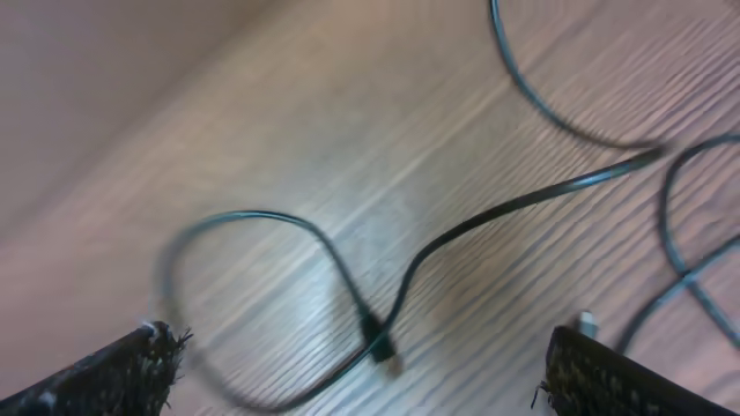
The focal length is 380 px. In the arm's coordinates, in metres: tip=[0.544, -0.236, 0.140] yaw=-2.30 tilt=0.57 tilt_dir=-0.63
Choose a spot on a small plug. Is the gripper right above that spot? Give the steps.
Small plug: at (378, 340)
Going straight down, the gripper lands at: (382, 294)
Gap right in the picture ≈ -0.003 m
Gap up in the picture ≈ -0.028 m
Picture right, in the arm's axes = (cos(yaw), sin(yaw)) = (cos(-2.30), sin(-2.30)) = (-0.666, -0.746)
Picture up, in the arm's axes = (-sin(yaw), cos(yaw)) = (0.746, -0.666)
Move = gap right × picture right + gap up × picture up = -0.003 × (-0.666, -0.746) + (-0.028) × (0.746, -0.666) = (-0.019, 0.021) m
Target = tip + move = (0.544, -0.236) + (-0.019, 0.021) = (0.525, -0.215) m
Length of the move = √((-0.019)² + 0.021²) = 0.028 m
Lined up (within 0.02 m)? 0.028 ≥ 0.02, so no
